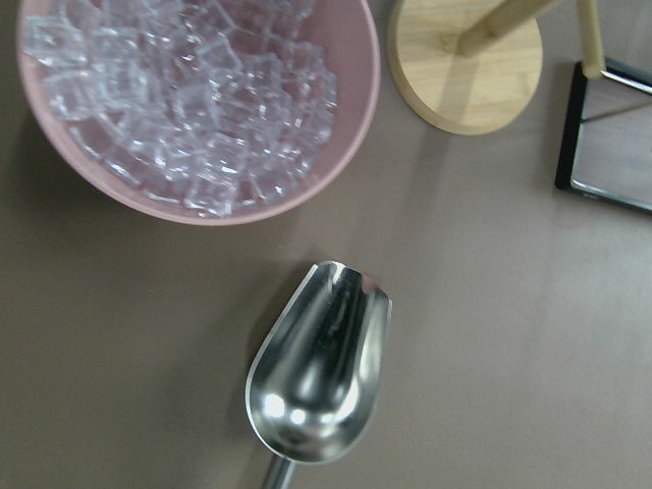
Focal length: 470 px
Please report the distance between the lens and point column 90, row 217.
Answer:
About 343 mm
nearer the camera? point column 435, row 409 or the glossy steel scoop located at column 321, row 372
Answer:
The glossy steel scoop located at column 321, row 372
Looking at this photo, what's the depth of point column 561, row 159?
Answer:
About 486 mm
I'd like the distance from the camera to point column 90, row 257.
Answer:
About 345 mm
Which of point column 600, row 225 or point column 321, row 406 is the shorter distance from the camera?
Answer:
Point column 321, row 406
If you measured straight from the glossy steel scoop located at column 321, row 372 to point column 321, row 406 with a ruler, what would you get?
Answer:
About 25 mm
